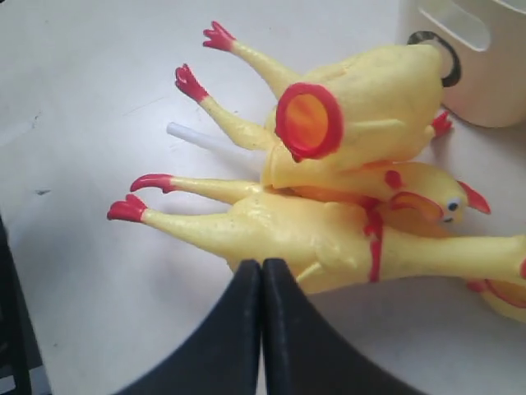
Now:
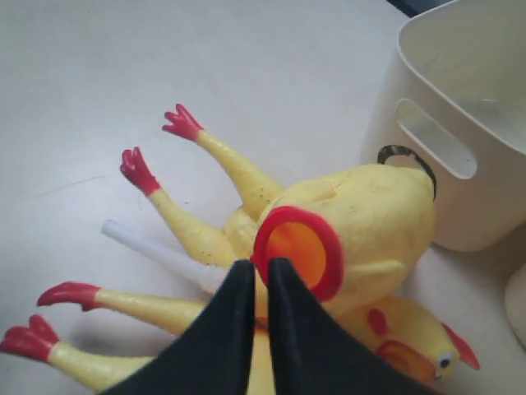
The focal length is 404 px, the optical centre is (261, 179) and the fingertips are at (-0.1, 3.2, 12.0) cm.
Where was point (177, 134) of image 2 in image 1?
[215, 48]
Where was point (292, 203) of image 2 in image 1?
[302, 81]
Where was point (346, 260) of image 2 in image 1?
[345, 118]
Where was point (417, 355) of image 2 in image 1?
[427, 202]
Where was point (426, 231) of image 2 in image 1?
[428, 96]
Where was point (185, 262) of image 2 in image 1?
[234, 150]
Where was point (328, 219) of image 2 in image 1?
[329, 87]
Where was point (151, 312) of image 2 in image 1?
[213, 190]
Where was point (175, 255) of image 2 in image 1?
[225, 144]
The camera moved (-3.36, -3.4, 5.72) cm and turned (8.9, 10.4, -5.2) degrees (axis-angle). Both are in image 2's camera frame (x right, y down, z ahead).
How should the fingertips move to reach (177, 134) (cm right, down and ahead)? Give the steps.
Match in image 1: (215, 48)
Lens distortion: small
With the camera's turn undone = (215, 48) rotated by (-8.9, -10.4, 5.2) degrees = (151, 104)
Disparity in y = 104 - 134 = -30 px
Pixels from centre = 104 - 179 = -75 px
Depth = (focal length * move down - pixels from centre * move ahead) / disparity = (404 * (-3.4) - (-75) * 5.72) / (-30) = (-1373.6 - (-429)) / (-30) = -944.6 / (-30) = 31.5 cm
Right of the camera = (x - centre x) * depth / focal length = (177 - 261) * 31.5 / 404 = -6.5 cm
Down from the camera = (y - centre y) * depth / focal length = (134 - 179) * 31.5 / 404 = -3.5 cm
Offset = (right, down, depth) - fingertips = (-6.5, -3.5, 31.5) - (-0.1, 3.2, 12.0) = (-6.4, -6.7, 19.5) cm
Between the fingers? no
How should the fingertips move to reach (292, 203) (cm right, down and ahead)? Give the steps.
Match in image 1: (302, 81)
Lens distortion: small
With the camera's turn undone = (302, 81) rotated by (-8.9, -10.4, 5.2) degrees = (234, 147)
Disparity in x = 234 - 292 = -58 px
Pixels from centre = 234 - 261 = -27 px
Depth = (focal length * move right - pixels from centre * move ahead) / disparity = (404 * (-3.36) - (-27) * 5.72) / (-58) = (-1357.44 - (-154.44)) / (-58) = -1203 / (-58) = 20.7 cm
Right of the camera = (x - centre x) * depth / focal length = (292 - 261) * 20.7 / 404 = 1.6 cm
Down from the camera = (y - centre y) * depth / focal length = (203 - 179) * 20.7 / 404 = 1.2 cm
Offset = (right, down, depth) - fingertips = (1.6, 1.2, 20.7) - (-0.1, 3.2, 12.0) = (1.7, -2.0, 8.7) cm
Between the fingers? no
